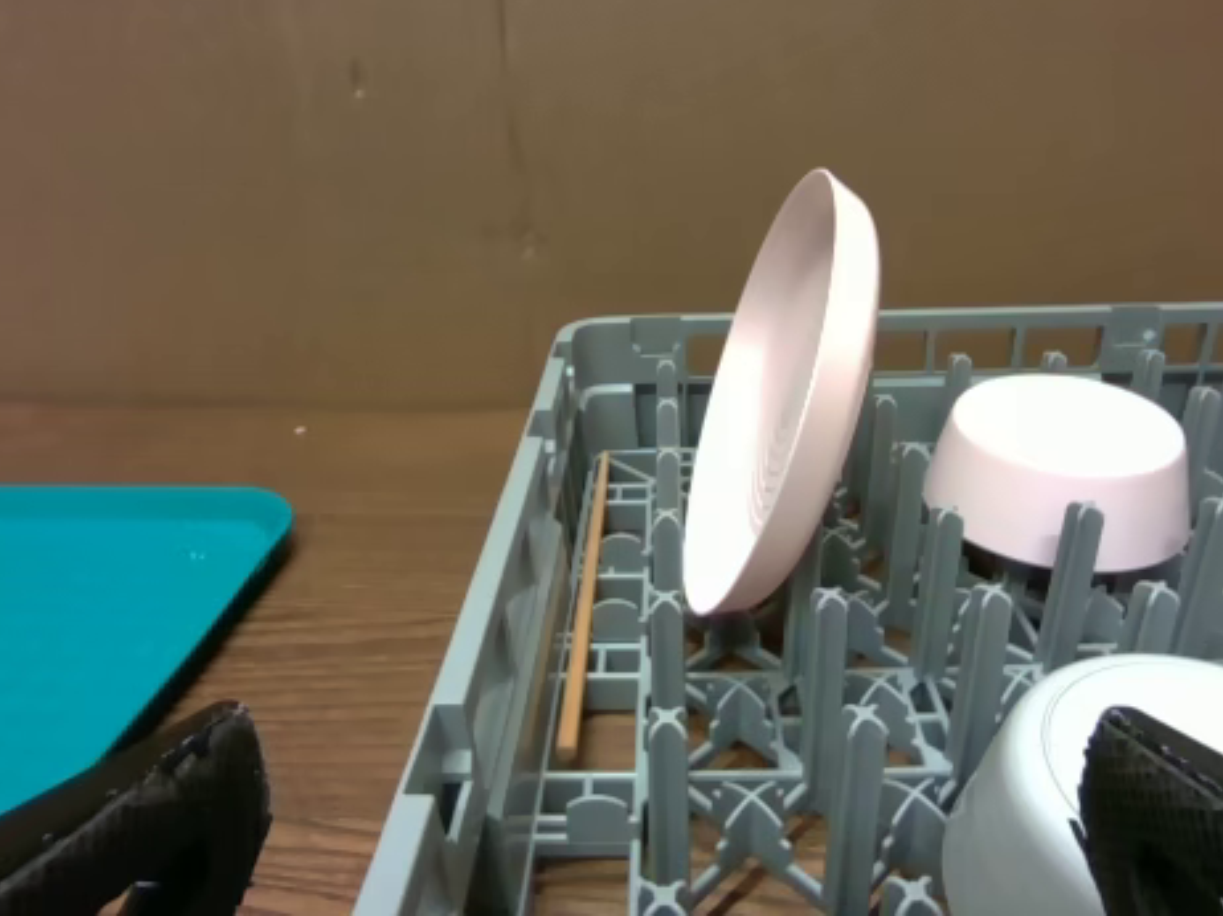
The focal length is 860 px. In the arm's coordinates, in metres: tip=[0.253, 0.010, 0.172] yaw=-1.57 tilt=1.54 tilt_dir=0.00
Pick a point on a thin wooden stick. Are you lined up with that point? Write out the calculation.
Thin wooden stick: pixel (586, 612)
Where the gripper would land if lowered vertically: below the picture
Error right in the picture ~ -0.041 m
Error up in the picture ~ 0.231 m
Picture right, in the arm's axes = (cos(yaw), sin(yaw)) = (cos(-1.57), sin(-1.57)) = (0.001, -1.000)
Picture up, in the arm's axes = (-sin(yaw), cos(yaw)) = (1.000, 0.001)
Move = error right * picture right + error up * picture up = -0.041 * (0.001, -1.000) + 0.231 * (1.000, 0.001) = (0.231, 0.041) m
New position = tip + move = (0.253, 0.010) + (0.231, 0.041) = (0.484, 0.051) m
Distance to move = sqrt(0.231**2 + 0.041**2) = 0.235 m
Lined up (within 0.02 m)? 0.235 >= 0.02, so no
